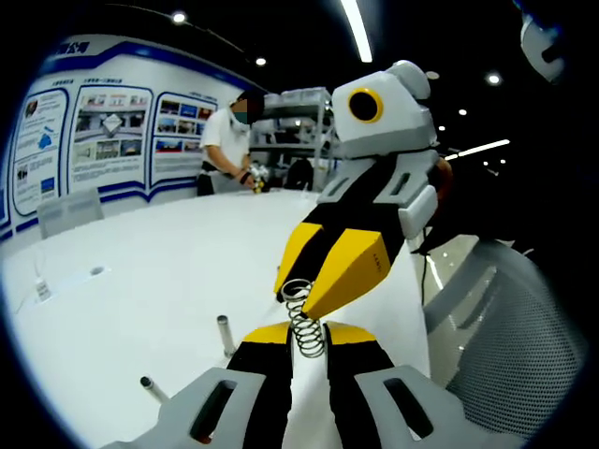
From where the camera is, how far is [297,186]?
7.603 feet

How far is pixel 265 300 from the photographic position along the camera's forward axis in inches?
11.40

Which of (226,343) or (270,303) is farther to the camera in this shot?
(270,303)

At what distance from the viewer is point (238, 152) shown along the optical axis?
137.2 centimetres

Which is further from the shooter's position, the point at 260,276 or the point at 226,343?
the point at 260,276

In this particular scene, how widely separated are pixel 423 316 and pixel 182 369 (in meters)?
0.343

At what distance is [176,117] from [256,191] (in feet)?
5.268

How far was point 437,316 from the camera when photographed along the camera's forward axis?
25.0 centimetres

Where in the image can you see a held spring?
(306, 334)

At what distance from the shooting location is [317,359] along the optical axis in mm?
190

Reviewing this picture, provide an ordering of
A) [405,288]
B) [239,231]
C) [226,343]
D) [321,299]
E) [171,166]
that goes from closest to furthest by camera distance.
[321,299] → [226,343] → [405,288] → [239,231] → [171,166]

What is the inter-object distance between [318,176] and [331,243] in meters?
2.335

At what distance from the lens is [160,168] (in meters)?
1.759

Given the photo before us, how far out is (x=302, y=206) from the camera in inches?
41.37

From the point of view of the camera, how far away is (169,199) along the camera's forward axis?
200.3 centimetres

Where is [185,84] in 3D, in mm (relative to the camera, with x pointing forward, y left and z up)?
(1608, 1454, 1778)

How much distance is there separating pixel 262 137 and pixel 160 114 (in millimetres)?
1389

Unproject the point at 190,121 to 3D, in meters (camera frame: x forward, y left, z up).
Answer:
(1.920, 1.435, 1.367)
